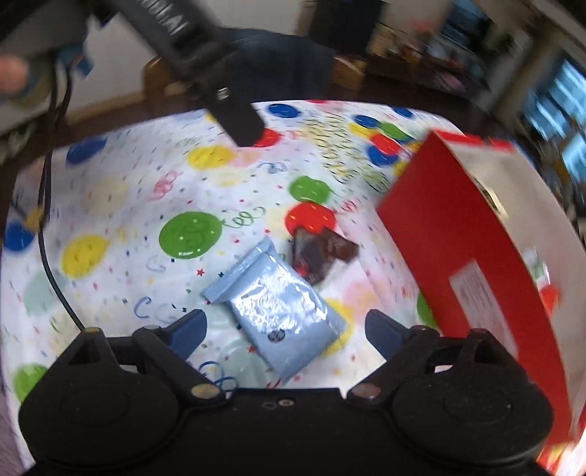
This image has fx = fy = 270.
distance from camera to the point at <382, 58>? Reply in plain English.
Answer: Along the camera's viewing axis, the point at <382, 58> is 1.94 metres out.
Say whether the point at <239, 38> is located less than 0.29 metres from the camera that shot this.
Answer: No
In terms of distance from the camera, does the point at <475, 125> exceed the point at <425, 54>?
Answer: Yes
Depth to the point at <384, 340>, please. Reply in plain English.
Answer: The point at <384, 340> sits 0.11 metres from the camera.
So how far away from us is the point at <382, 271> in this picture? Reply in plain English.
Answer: The estimated depth of the point at <382, 271> from the camera is 0.24 metres.
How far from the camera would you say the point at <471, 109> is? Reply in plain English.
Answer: The estimated depth of the point at <471, 109> from the camera is 2.90 metres.
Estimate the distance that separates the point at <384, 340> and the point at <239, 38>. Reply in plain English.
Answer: The straight-line distance between the point at <384, 340> and the point at <239, 38> is 0.54 metres.
